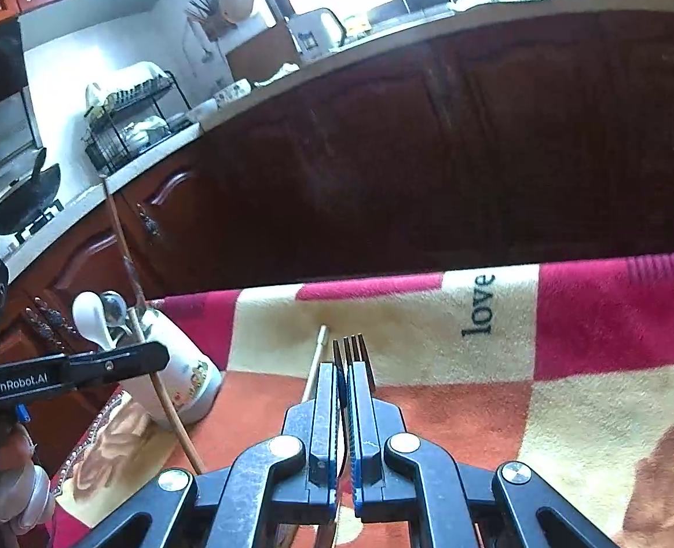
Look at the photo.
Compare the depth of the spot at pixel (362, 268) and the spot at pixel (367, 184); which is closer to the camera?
the spot at pixel (367, 184)

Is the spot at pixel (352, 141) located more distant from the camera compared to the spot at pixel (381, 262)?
no

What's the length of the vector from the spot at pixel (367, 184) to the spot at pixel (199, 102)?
1.207 m

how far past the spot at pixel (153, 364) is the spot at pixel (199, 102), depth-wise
1.460 m

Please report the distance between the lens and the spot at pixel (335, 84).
0.861 m

